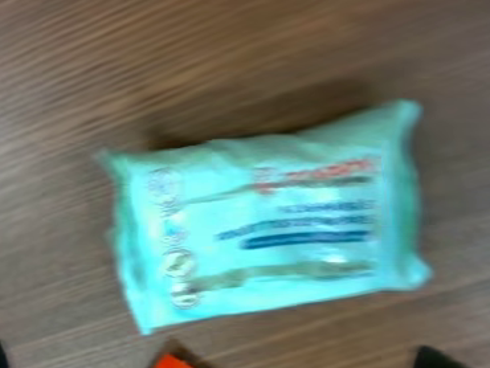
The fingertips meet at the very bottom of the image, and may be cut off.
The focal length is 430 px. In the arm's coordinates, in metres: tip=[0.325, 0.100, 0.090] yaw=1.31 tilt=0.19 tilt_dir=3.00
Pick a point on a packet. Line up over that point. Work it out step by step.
Packet: at (266, 221)
Where the gripper would land: (213, 253)
Offset right in the picture ≈ 0.019 m
Offset up in the picture ≈ 0.013 m
Picture right, in the arm's axes = (cos(yaw), sin(yaw)) = (cos(1.31), sin(1.31)) = (0.258, 0.966)
Picture up, in the arm's axes = (-sin(yaw), cos(yaw)) = (-0.966, 0.258)
Move = offset right × picture right + offset up × picture up = 0.019 × (0.258, 0.966) + 0.013 × (-0.966, 0.258) = (-0.008, 0.022) m
New position = tip + move = (0.325, 0.100) + (-0.008, 0.022) = (0.317, 0.122) m
Distance to move = √((-0.008)² + 0.022²) = 0.023 m
Lined up already (within 0.02 m)? 0.023 ≥ 0.02, so no
